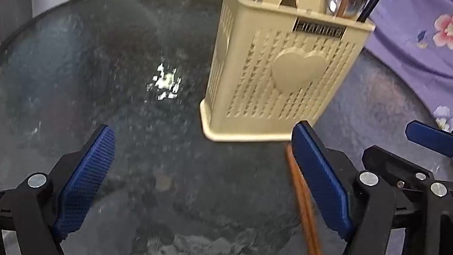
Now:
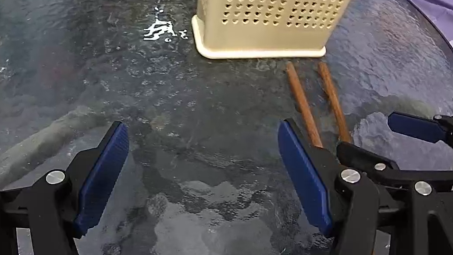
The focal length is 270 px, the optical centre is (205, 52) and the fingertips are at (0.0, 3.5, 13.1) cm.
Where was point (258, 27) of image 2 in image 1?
[255, 119]
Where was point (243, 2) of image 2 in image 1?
[244, 100]
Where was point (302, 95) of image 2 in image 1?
[288, 172]
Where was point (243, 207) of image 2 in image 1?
out of view
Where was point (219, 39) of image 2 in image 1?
[222, 126]
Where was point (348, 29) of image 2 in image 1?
[341, 102]
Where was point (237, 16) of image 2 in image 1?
[239, 110]
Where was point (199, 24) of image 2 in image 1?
[206, 109]
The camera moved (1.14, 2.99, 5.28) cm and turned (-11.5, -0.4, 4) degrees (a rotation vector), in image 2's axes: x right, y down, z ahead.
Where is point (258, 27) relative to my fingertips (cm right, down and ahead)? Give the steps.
Same point in image 1: (255, 119)
Lens distortion: too large to triangulate
Estimated depth ≈ 22.2 cm
Right of the camera = (x - centre x) · depth / focal length = (258 - 205) · 22.2 / 270 = 4.4 cm
Down from the camera = (y - centre y) · depth / focal length = (27 - 52) · 22.2 / 270 = -2.1 cm
From the fingertips = (right, down, depth) - fingertips = (4.4, -2.1, 22.2) - (0.0, 3.5, 13.1) = (4.4, -5.6, 9.1) cm
Would closing now pinch that exact spot? no
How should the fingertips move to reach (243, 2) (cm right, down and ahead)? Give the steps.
Same point in image 1: (244, 100)
Lens distortion: small
Corrected for the turn = (244, 100) rotated by (11.5, 0.4, -4) degrees = (247, 43)
Parallax in y = 43 - 2 = 41 px
Pixels from centre = 43 - 52 = -9 px
Depth = (focal length · move down - pixels from centre · move ahead) / parallax = (270 · 2.99 - (-9) · 5.28) / 41 = (807.3 - (-47.52)) / 41 = 854.82 / 41 = 20.8 cm
Right of the camera = (x - centre x) · depth / focal length = (243 - 205) · 20.8 / 270 = 2.9 cm
Down from the camera = (y - centre y) · depth / focal length = (2 - 52) · 20.8 / 270 = -3.9 cm
From the fingertips = (right, down, depth) - fingertips = (2.9, -3.9, 20.8) - (0.0, 3.5, 13.1) = (2.9, -7.4, 7.7) cm
Would closing now pinch that exact spot? no
